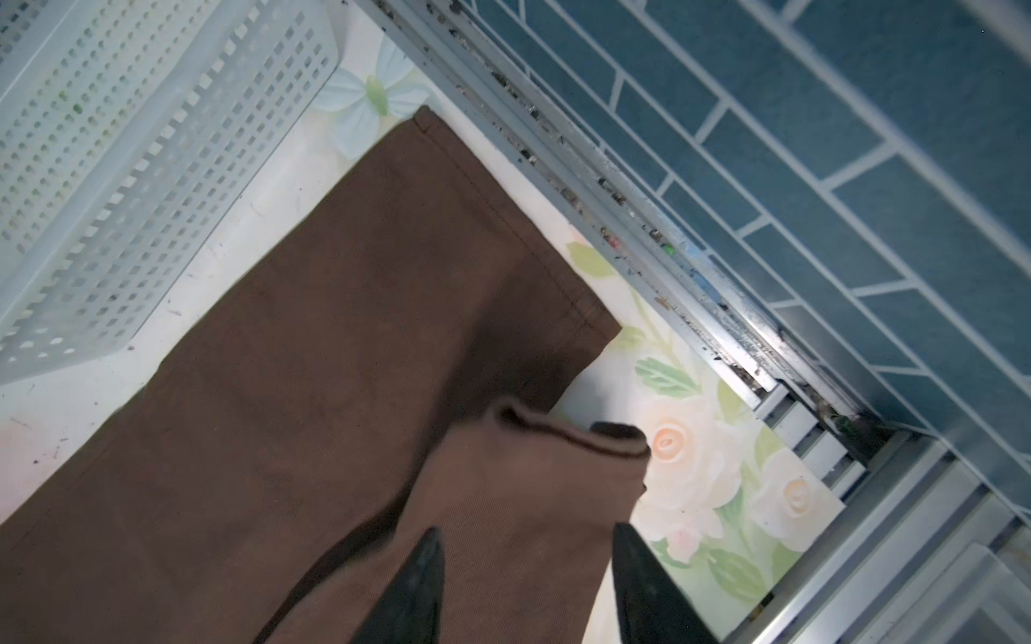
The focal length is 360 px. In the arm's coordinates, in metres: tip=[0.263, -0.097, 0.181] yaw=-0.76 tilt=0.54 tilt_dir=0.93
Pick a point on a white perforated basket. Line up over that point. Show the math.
White perforated basket: at (191, 81)
Spot straight below the gripper: (536, 426)
Gap right in the picture ≈ -0.165 m
Gap up in the picture ≈ 0.173 m
Picture right, in the arm's axes = (cos(yaw), sin(yaw)) = (cos(-0.76), sin(-0.76)) = (0.725, -0.689)
Picture up, in the arm's axes = (-sin(yaw), cos(yaw)) = (0.689, 0.725)
Move = gap right · picture right + gap up · picture up = -0.165 · (0.725, -0.689) + 0.173 · (0.689, 0.725) = (0.000, 0.239) m
Goal = tip + move = (0.263, -0.097) + (0.000, 0.239) = (0.263, 0.142) m
Distance to move = √(0.000² + 0.239²) = 0.239 m
Lined up before moving (within 0.02 m)? 0.239 ≥ 0.02, so no
